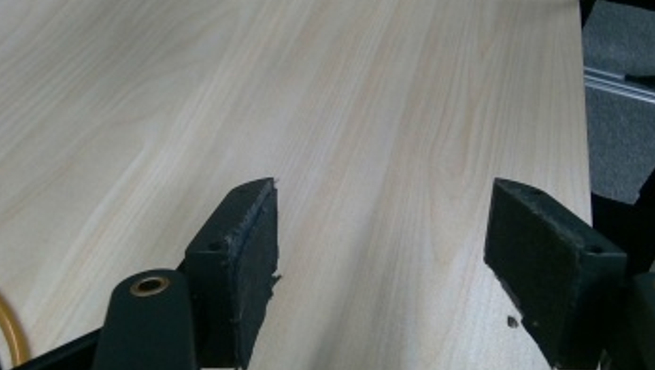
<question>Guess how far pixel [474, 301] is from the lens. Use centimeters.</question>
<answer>Estimated at 17.6 centimeters.</answer>
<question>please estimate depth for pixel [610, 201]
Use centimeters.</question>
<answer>The depth is 34.0 centimeters.</answer>
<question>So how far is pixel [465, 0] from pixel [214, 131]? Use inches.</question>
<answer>Just about 8.4 inches.</answer>
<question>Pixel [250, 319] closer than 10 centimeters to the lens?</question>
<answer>yes</answer>
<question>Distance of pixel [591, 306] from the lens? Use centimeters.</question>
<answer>It's roughly 6.8 centimeters from the lens.</answer>
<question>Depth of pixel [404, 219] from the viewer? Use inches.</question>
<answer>Roughly 7.8 inches from the viewpoint.</answer>
